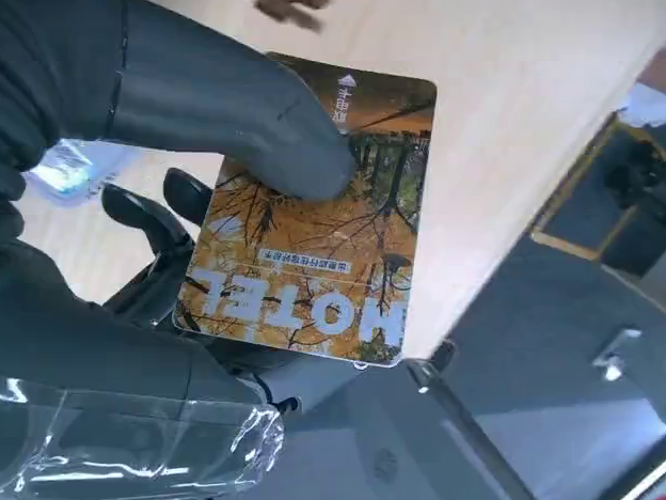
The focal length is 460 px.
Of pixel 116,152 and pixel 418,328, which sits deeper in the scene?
pixel 418,328
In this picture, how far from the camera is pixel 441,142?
approximately 36.6 centimeters
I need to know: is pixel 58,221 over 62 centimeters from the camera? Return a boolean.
false
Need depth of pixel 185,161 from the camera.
approximately 27.9 centimeters
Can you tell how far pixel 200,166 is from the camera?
approximately 28.5 centimeters
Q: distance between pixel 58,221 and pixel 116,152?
approximately 7.1 centimeters
